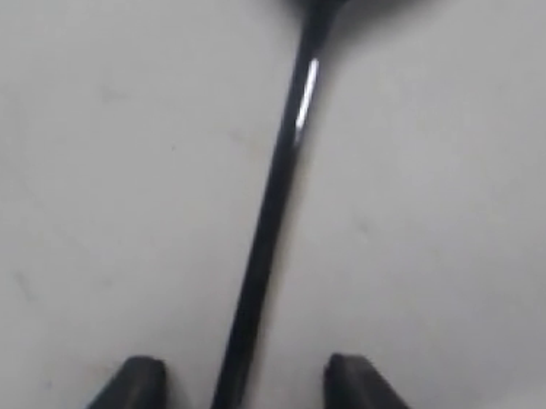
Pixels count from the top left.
spoon pixel = (275, 204)
distance between the spot at pixel (424, 283) and the spot at pixel (396, 342) = 1.1 cm.
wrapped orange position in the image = Wrapped orange not found.
